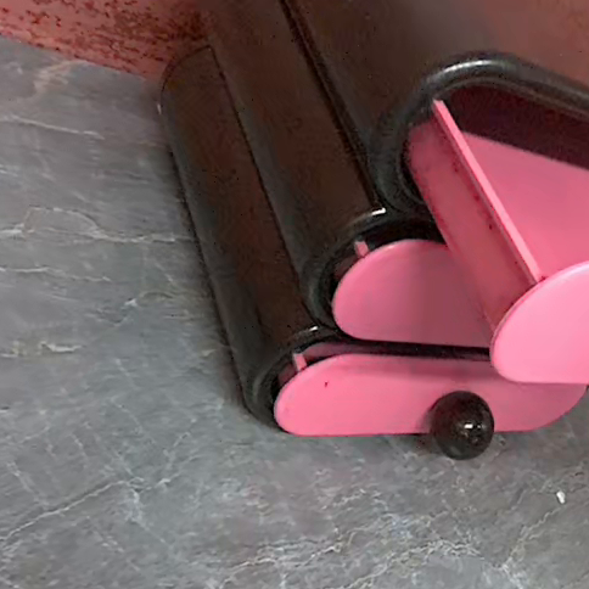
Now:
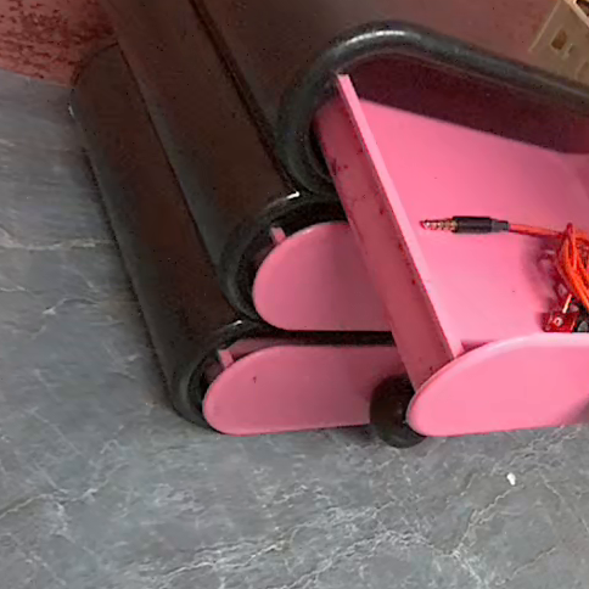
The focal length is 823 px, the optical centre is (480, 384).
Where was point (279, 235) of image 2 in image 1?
[362, 249]
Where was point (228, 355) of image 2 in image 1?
[302, 359]
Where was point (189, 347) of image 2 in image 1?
[264, 348]
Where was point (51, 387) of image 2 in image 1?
[131, 377]
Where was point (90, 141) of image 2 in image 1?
[177, 139]
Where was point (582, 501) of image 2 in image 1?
out of view
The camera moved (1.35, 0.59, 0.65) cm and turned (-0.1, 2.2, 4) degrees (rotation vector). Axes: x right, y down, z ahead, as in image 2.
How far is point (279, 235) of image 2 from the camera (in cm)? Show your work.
Same point in image 1: (362, 249)
Lens distortion: small, but non-square pixels can throw off triangulation
Depth by eye ~ 29.1 cm
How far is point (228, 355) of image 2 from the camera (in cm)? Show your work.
Same point in image 1: (302, 359)
Lens distortion: small
Without the rotation = (302, 359) rotated by (0.1, -2.2, -4) degrees = (267, 371)
Shift in x = 267 - 228 = 39 px
Pixels from centre = 267 - 480 = -213 px
Depth = (focal length * move right - pixels from centre * move ahead) / shift = (823 * 1.35 - (-213) * 0.65) / 39 = (1111.05 - (-138.45)) / 39 = 1249.5 / 39 = 32.0 cm
